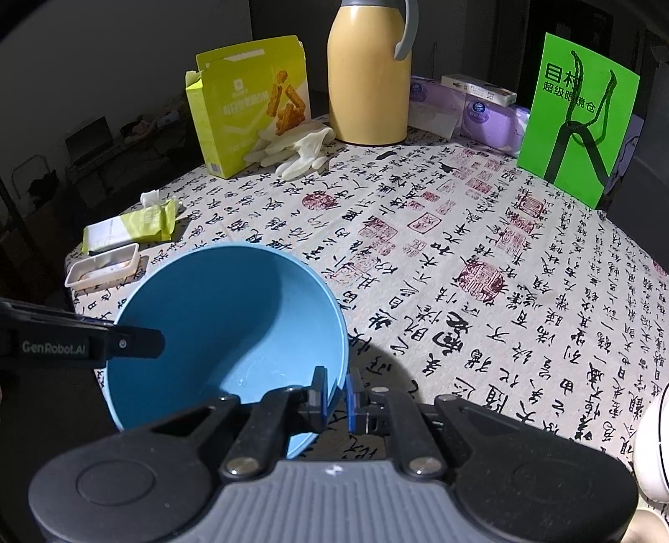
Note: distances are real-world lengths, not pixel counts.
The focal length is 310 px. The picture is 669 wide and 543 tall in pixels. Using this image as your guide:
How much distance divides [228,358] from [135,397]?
0.077m

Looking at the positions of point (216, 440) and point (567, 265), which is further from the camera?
point (567, 265)

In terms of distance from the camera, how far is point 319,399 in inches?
4.08

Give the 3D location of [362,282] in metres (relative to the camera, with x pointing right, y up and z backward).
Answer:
(0.026, 0.018, -0.294)

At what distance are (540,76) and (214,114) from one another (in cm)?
52.4

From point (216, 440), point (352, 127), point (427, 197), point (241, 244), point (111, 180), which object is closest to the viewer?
point (216, 440)

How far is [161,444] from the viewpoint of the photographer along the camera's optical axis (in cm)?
5.7

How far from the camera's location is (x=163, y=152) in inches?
57.83

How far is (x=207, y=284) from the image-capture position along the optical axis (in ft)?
0.641

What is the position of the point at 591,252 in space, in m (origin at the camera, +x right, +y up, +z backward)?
(0.358, 0.069, -0.323)

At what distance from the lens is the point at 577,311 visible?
0.265 m

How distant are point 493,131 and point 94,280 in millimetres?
699

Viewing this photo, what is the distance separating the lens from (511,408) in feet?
0.689

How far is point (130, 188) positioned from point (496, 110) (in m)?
1.810

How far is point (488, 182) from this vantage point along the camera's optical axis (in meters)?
0.417

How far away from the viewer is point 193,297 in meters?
0.194

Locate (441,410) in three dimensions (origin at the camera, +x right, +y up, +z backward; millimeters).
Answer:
(30, -31, -80)

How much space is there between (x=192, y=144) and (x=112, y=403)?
177.0cm

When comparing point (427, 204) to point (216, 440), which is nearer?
point (216, 440)

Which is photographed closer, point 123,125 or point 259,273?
point 259,273

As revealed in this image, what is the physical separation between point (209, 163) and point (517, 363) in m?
0.489

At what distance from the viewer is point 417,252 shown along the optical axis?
0.319 meters

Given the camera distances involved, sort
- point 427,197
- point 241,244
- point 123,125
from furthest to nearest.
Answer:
point 123,125 > point 427,197 > point 241,244
